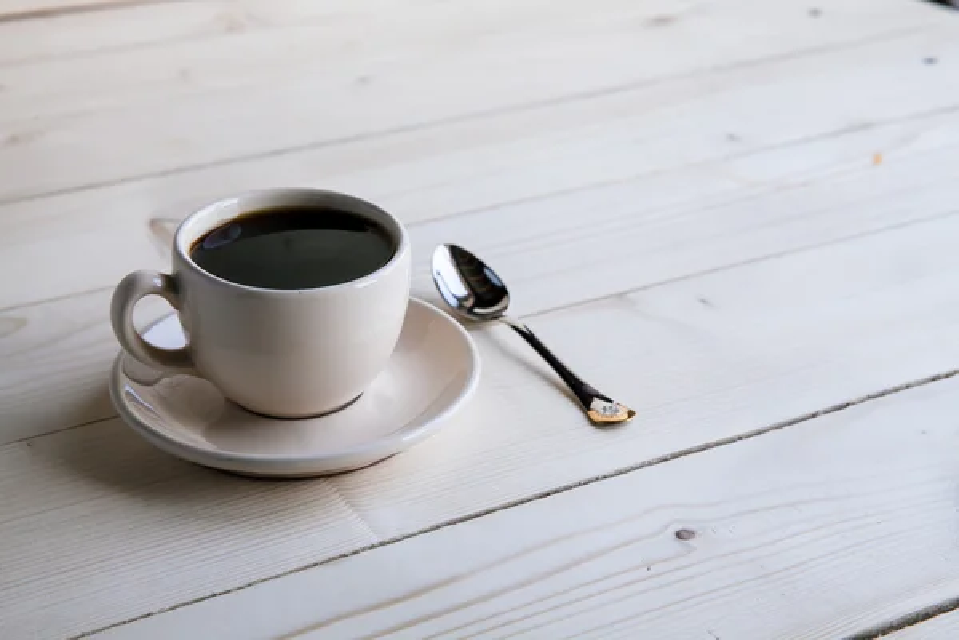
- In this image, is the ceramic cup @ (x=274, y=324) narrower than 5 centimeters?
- nope
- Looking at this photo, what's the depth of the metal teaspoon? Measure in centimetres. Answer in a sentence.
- The metal teaspoon sits about 81.3 centimeters away.
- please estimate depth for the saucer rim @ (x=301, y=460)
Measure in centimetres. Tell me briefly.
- Roughly 67.2 centimeters from the viewpoint.
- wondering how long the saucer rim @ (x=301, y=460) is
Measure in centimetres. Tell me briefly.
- Maybe 12.6 centimeters.
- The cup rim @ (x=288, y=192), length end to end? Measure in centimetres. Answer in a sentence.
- It measures roughly 9.0 centimeters.
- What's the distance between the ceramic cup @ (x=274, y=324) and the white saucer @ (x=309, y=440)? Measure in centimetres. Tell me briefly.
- ~5.3 centimeters
